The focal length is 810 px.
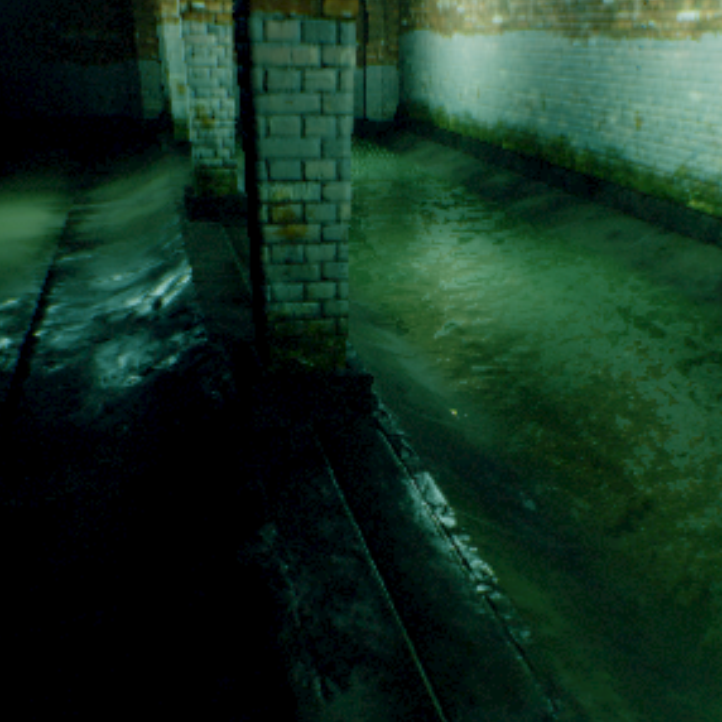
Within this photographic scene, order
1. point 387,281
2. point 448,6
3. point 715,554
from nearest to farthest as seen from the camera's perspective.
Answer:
point 715,554, point 387,281, point 448,6

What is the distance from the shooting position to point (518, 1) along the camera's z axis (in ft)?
40.1

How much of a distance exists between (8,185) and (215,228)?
6424mm

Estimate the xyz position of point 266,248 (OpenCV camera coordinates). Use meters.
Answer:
(-0.43, -0.50, 3.82)

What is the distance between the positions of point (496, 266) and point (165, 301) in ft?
13.3

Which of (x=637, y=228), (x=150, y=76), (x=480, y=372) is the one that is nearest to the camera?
(x=480, y=372)

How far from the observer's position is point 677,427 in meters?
5.20

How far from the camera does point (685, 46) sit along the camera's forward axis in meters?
8.59

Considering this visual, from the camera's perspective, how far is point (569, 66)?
11.0m

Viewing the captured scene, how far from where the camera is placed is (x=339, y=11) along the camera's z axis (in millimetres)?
3530

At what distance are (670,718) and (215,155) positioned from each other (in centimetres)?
722

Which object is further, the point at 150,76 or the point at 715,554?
the point at 150,76

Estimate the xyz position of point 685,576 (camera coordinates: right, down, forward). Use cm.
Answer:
(143, 96, 344)

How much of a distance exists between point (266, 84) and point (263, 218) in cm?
56

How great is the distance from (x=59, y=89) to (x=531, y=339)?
13.8 meters

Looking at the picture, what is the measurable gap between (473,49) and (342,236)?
447 inches

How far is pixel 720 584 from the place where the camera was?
3.40m

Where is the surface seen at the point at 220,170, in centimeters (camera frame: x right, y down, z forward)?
(-142, -190, 853)

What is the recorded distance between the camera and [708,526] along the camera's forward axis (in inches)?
161

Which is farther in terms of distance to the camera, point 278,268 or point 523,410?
point 523,410

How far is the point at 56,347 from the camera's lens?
19.7ft

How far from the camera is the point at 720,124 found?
811cm

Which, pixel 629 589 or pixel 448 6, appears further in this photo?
pixel 448 6
